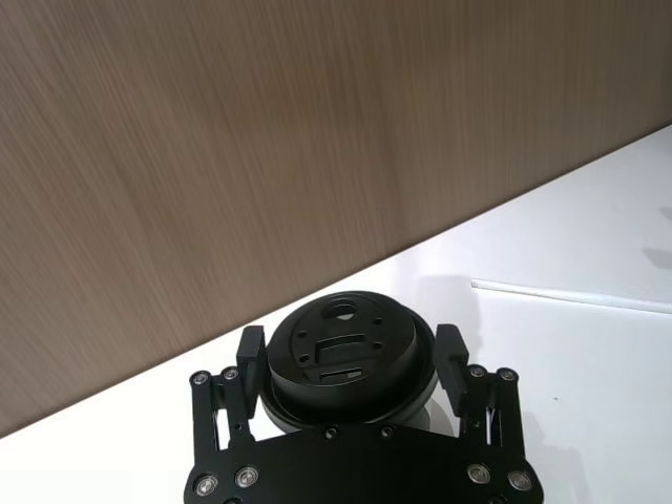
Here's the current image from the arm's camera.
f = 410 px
Q1. What distance separates point (244,312) from the camera? [cm]
A1. ~40.1 cm.

Q2. How far does the straw at pixel (572,299) lie from the point of view of this shot? [cm]
A2. ~32.7 cm.

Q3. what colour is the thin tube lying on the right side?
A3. The thin tube is white.

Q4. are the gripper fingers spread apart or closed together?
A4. spread apart

Q5. How distant is the straw at pixel (572,299) from point (574,21)? [cm]
A5. ~32.1 cm.

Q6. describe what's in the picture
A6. A two-fingered gripper reaches around a round object with slots and holes in its top, on a pale surface beside a wood-grain panel, with a thin tube lying off to the right.

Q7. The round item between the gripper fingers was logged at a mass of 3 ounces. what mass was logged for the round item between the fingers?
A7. It was logged at 3 ounces.

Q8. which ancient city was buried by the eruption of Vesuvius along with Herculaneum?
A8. Pompeii

Q9. how far past point (26,224) is point (574,21), depth-wise
[cm]
A9. ~15.0 cm.

